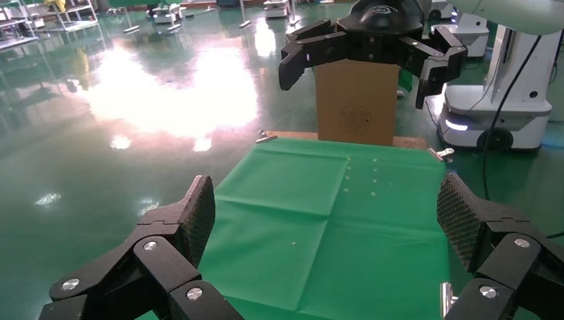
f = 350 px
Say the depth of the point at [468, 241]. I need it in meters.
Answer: 0.123 m.
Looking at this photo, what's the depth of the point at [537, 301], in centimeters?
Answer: 9.7 cm.
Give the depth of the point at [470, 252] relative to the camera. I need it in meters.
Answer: 0.121 m.
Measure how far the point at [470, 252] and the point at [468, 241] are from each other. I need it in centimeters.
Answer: 0.4 cm.
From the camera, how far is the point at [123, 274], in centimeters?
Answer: 10.5 cm.
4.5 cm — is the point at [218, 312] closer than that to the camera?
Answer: No.
